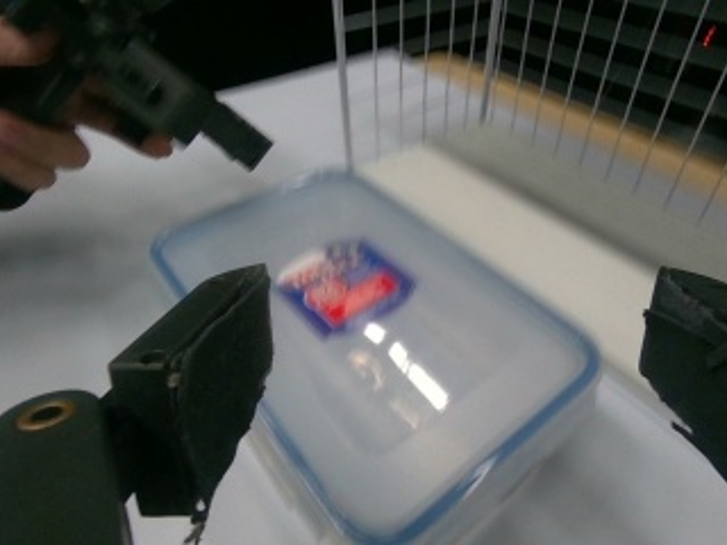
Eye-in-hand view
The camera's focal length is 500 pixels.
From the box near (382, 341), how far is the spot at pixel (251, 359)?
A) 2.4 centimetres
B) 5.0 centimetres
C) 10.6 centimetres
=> C
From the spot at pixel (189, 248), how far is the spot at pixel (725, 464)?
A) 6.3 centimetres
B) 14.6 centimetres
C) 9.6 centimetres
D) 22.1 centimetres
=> D
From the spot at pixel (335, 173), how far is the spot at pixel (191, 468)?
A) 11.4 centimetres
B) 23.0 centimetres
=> B
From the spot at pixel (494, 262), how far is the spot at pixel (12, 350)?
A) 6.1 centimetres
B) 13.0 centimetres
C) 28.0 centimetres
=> C
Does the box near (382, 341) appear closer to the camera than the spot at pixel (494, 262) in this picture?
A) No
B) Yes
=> B
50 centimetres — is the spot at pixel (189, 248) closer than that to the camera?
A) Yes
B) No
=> A
